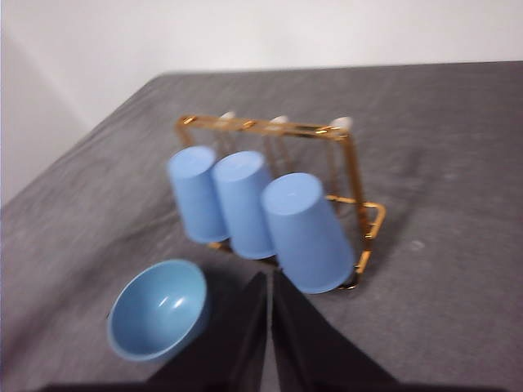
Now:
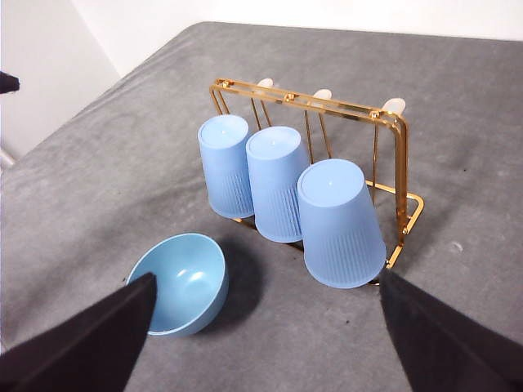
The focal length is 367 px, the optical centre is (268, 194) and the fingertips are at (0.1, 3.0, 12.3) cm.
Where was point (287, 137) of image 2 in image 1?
[251, 159]
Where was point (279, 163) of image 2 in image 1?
[245, 183]
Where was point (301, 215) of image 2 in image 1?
[271, 229]
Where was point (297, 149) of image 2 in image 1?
[262, 169]
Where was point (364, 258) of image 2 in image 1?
[331, 260]
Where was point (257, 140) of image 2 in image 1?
[224, 165]
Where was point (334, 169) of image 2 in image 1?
[294, 181]
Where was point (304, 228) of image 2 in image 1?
[275, 240]
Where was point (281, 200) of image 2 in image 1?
[252, 218]
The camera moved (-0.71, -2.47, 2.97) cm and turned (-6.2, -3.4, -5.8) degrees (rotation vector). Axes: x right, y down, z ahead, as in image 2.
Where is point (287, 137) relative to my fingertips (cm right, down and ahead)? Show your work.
Same point in image 1: (251, 159)
Lens distortion: small
With the camera's turn undone = (251, 159) rotated by (6.2, 3.4, 5.8) degrees = (278, 118)
Parallax in y = 118 - 137 = -19 px
Pixels from centre = 118 - 194 = -76 px
Depth = (focal length * move down - pixels from centre * move ahead) / parallax = (367 * (-2.47) - (-76) * 2.97) / (-19) = (-906.49 - (-225.72)) / (-19) = -680.77 / (-19) = 35.8 cm
Right of the camera = (x - centre x) * depth / focal length = (287 - 268) * 35.8 / 367 = 1.9 cm
Down from the camera = (y - centre y) * depth / focal length = (137 - 194) * 35.8 / 367 = -5.6 cm
From the fingertips = (right, down, depth) - fingertips = (1.9, -5.6, 35.8) - (0.1, 3.0, 12.3) = (1.8, -8.6, 23.5) cm
Would closing now pinch that exact spot? no
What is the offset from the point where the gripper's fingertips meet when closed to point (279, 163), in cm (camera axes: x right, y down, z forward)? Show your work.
Same point in image 1: (245, 183)
Lens distortion: small
With the camera's turn undone = (245, 183) rotated by (6.2, 3.4, 5.8) degrees = (270, 142)
Parallax in y = 142 - 163 = -21 px
Pixels from centre = 142 - 194 = -52 px
Depth = (focal length * move down - pixels from centre * move ahead) / parallax = (367 * (-2.47) - (-52) * 2.97) / (-21) = (-906.49 - (-154.44)) / (-21) = -752.05 / (-21) = 35.8 cm
Right of the camera = (x - centre x) * depth / focal length = (279 - 268) * 35.8 / 367 = 1.1 cm
Down from the camera = (y - centre y) * depth / focal length = (163 - 194) * 35.8 / 367 = -3.0 cm
From the fingertips = (right, down, depth) - fingertips = (1.1, -3.0, 35.8) - (0.1, 3.0, 12.3) = (1.0, -6.0, 23.5) cm
Would closing now pinch that exact spot? no
